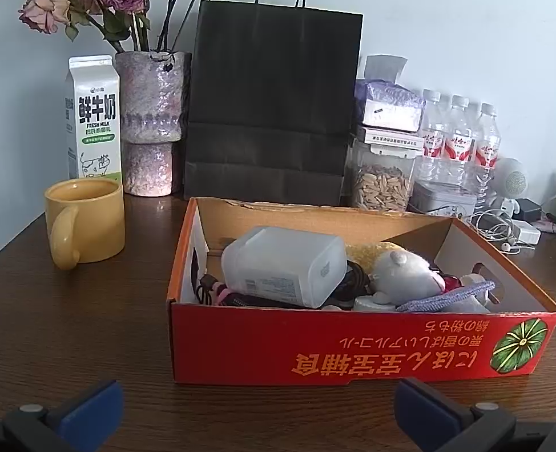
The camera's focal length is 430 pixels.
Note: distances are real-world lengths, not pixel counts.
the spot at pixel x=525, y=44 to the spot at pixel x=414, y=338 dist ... 74 cm.
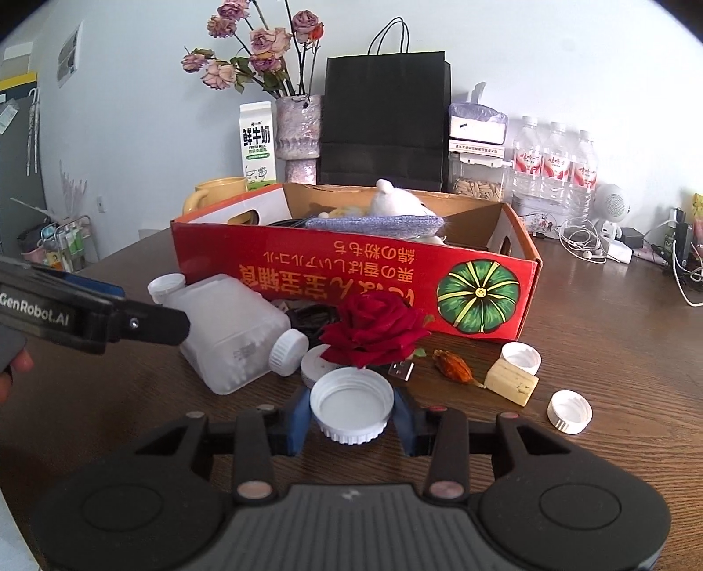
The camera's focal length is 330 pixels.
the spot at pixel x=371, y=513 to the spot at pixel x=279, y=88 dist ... 76 cm.
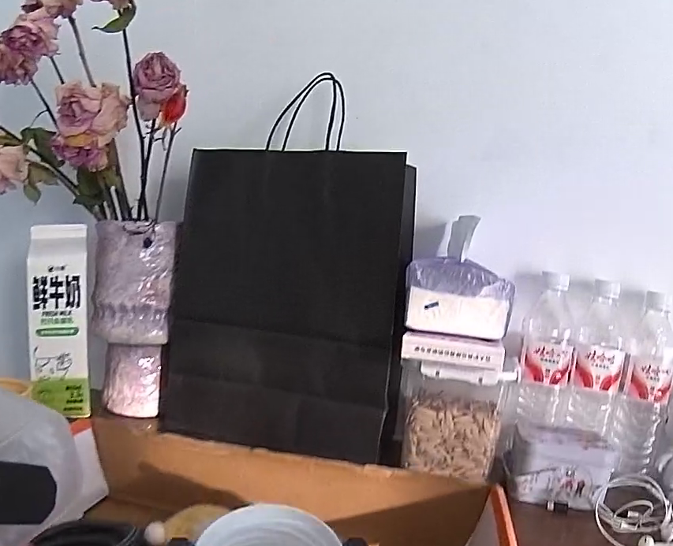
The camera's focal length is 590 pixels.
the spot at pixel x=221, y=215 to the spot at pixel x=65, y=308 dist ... 21 cm.
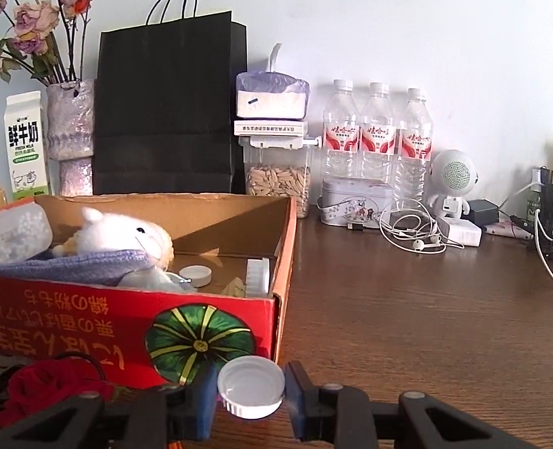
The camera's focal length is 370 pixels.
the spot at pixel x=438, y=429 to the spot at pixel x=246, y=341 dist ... 12 cm.
